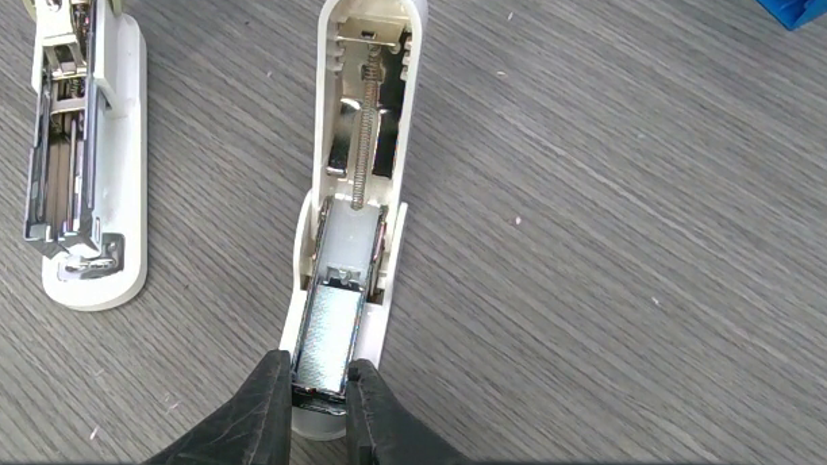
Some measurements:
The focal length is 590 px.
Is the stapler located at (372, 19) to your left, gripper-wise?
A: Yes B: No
B
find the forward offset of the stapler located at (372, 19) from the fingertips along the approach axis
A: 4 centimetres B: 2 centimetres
A
